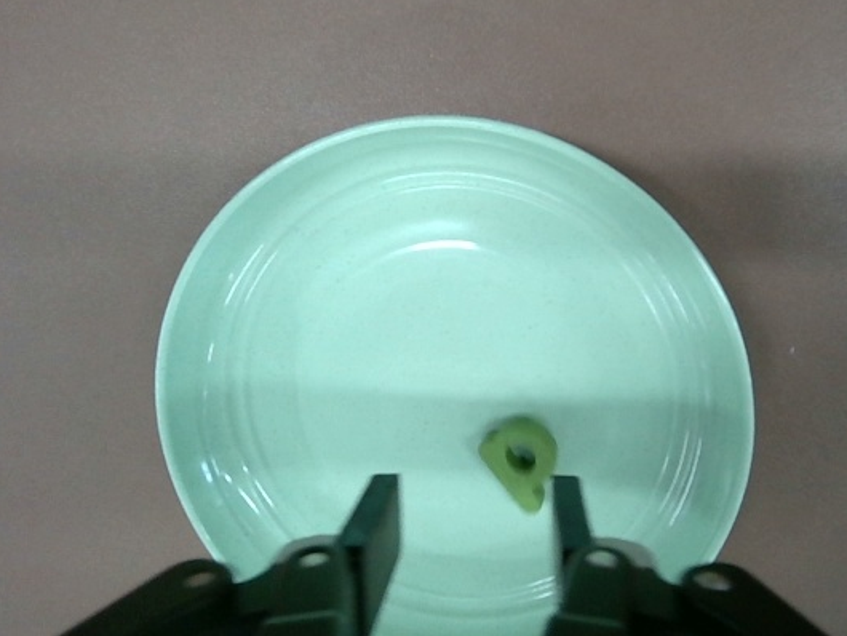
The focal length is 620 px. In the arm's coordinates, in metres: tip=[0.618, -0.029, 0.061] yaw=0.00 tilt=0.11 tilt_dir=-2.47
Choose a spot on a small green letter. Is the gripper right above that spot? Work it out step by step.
Small green letter: pixel (521, 464)
Spot straight below the gripper: (495, 453)
Offset right in the picture ≈ 0.009 m
Offset up in the picture ≈ -0.005 m
Picture right, in the arm's axes = (cos(yaw), sin(yaw)) = (cos(0.00), sin(0.00)) = (1.000, 0.000)
Picture up, in the arm's axes = (-sin(yaw), cos(yaw)) = (0.000, 1.000)
Move = offset right * picture right + offset up * picture up = 0.009 * (1.000, 0.000) + (-0.005) * (0.000, 1.000) = (0.009, -0.005) m
New position = tip + move = (0.618, -0.029) + (0.009, -0.005) = (0.627, -0.034) m
Distance to move = sqrt(0.009^2 + (-0.005)^2) = 0.010 m
Lined up (within 0.02 m)? 0.010 < 0.02, so yes
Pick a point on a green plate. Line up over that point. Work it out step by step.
Green plate: pixel (315, 309)
Spot straight below the gripper: (495, 453)
Offset right in the picture ≈ -0.065 m
Offset up in the picture ≈ 0.049 m
Picture right, in the arm's axes = (cos(yaw), sin(yaw)) = (cos(0.00), sin(0.00)) = (1.000, 0.000)
Picture up, in the arm's axes = (-sin(yaw), cos(yaw)) = (0.000, 1.000)
Move = offset right * picture right + offset up * picture up = -0.065 * (1.000, 0.000) + 0.049 * (0.000, 1.000) = (-0.065, 0.049) m
New position = tip + move = (0.618, -0.029) + (-0.065, 0.049) = (0.553, 0.020) m
Distance to move = sqrt((-0.065)^2 + 0.049^2) = 0.081 m
Lined up to begin with (within 0.02 m)? 0.081 >= 0.02, so no
